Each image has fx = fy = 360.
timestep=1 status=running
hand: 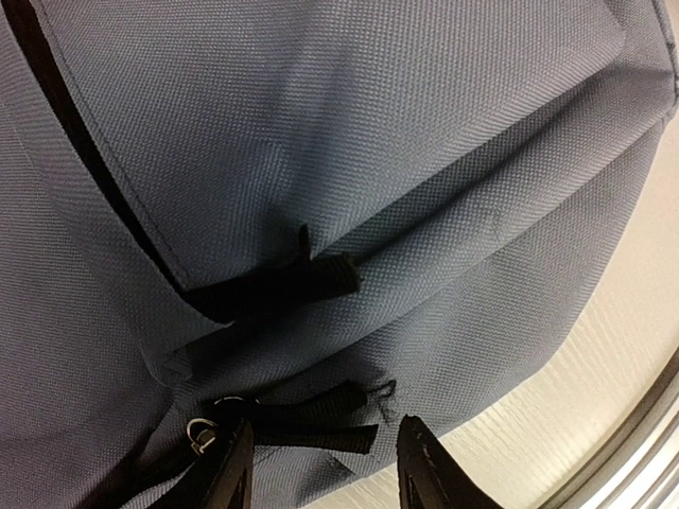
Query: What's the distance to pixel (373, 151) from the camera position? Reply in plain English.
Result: The z-distance from the camera to pixel (373, 151) is 7.7 cm.
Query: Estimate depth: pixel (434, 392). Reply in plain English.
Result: The camera sees pixel (434, 392) at a depth of 9.9 cm.
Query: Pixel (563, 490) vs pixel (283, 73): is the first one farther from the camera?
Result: yes
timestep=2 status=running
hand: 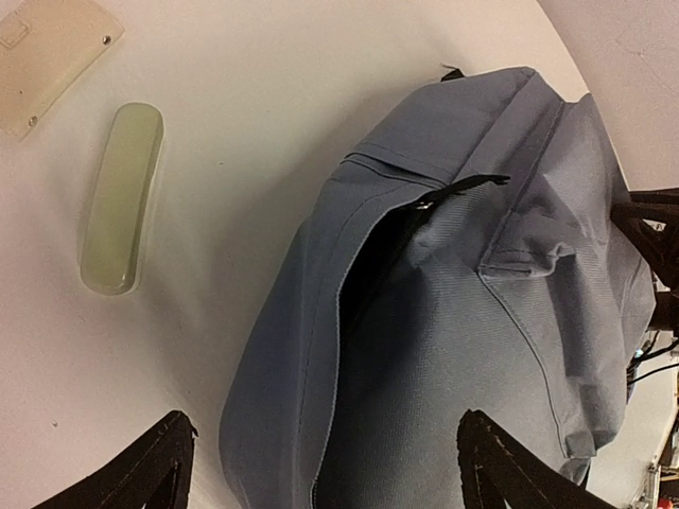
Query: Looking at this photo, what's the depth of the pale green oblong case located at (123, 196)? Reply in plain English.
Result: The distance from the camera to the pale green oblong case located at (123, 196) is 16.1 cm.
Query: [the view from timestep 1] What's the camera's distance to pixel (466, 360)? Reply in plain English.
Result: The camera sees pixel (466, 360) at a depth of 9.7 cm.
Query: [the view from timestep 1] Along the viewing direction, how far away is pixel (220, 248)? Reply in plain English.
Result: The camera sees pixel (220, 248) at a depth of 7.7 cm.
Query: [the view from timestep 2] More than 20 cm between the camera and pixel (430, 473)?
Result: no
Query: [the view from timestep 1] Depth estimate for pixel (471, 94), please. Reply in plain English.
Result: The camera is separated from pixel (471, 94) by 7.5 cm.
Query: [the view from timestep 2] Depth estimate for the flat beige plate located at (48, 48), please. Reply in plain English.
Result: The estimated depth of the flat beige plate located at (48, 48) from the camera is 15.8 cm.
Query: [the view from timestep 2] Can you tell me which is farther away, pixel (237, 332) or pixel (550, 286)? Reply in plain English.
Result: Between pixel (550, 286) and pixel (237, 332), the one that lies farther from the camera is pixel (237, 332).
